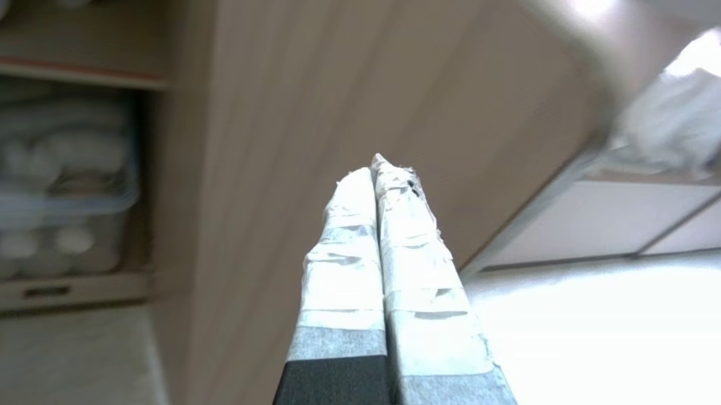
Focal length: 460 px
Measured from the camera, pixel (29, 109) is 786 millimetres away.
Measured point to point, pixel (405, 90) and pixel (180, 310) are 568 millimetres apart.
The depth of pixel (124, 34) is 700 millimetres.
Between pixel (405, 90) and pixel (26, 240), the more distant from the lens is pixel (26, 240).
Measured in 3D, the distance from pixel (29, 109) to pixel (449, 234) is 888 millimetres.
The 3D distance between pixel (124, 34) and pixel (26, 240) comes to 388 millimetres.
